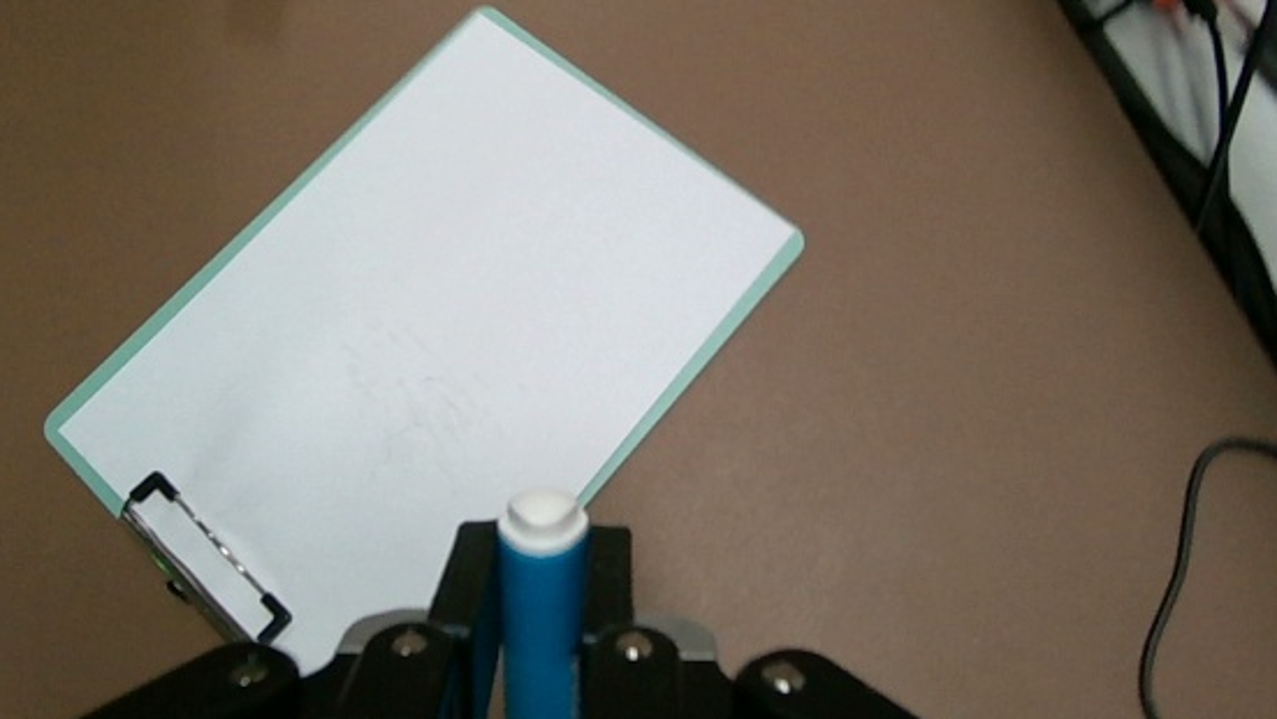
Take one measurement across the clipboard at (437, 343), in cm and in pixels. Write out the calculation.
Real size ≈ 30.8 cm
Edges: (179, 588), (662, 130)
Size in pixels = √((662 - 179)² + (588 - 130)²) = 666 px
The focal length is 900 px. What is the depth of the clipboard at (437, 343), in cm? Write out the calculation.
Depth = focal length × real size / size in pixels = 900 × 30.8 / 666 = 41.6 cm
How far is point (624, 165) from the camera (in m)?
0.453
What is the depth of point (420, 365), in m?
0.421
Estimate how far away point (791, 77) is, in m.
0.468
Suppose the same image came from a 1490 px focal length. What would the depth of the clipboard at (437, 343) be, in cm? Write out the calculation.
Depth = focal length × real size / size in pixels = 1490 × 30.8 / 666 = 68.9 cm
